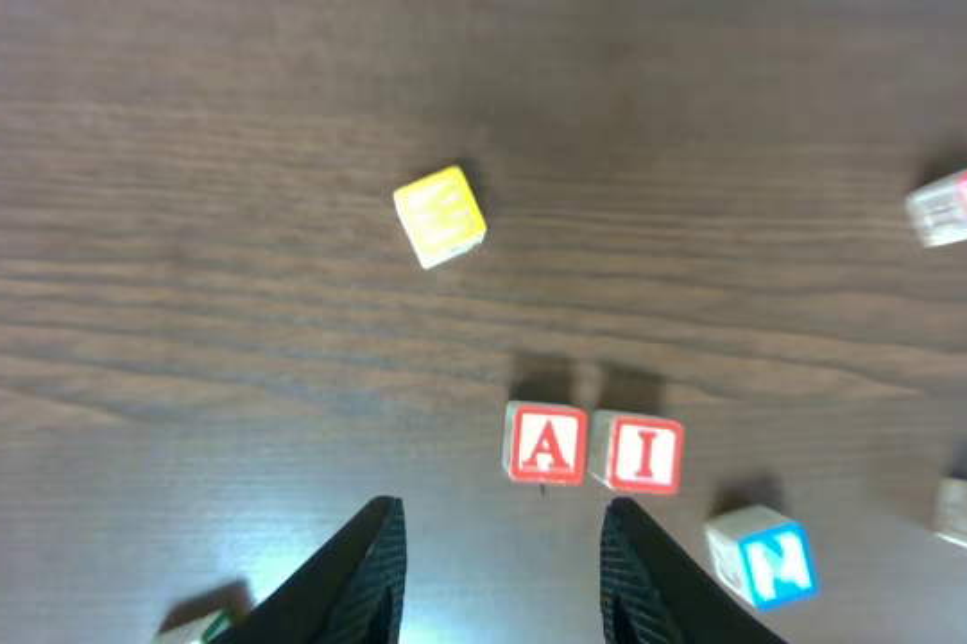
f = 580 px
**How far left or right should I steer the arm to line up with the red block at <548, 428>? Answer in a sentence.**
It comes to 2 centimeters right.

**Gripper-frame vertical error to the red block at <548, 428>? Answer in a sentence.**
Move the gripper 7 centimeters down.

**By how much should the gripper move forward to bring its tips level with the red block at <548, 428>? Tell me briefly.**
12 centimeters in the pointing direction.

